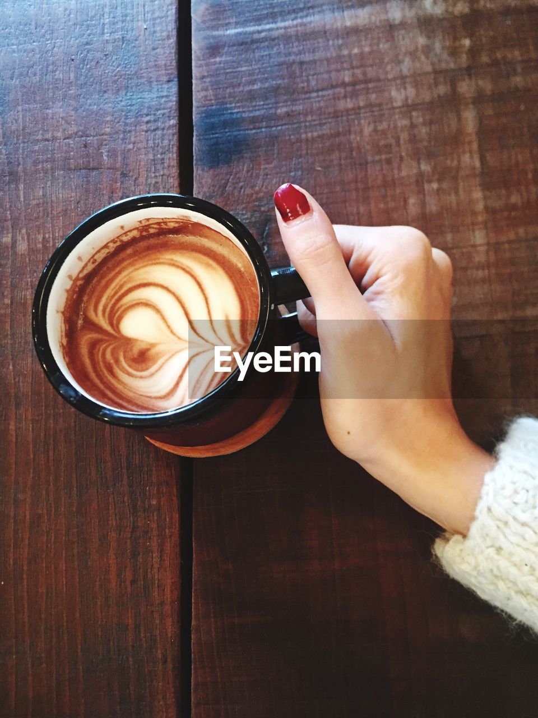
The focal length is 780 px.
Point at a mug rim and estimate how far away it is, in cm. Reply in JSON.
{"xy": [70, 246], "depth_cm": 28.0}
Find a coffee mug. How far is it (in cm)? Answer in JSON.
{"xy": [232, 394], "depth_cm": 26.1}
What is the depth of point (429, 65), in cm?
34.8
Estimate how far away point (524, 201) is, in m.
0.335
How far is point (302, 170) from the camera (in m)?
0.342
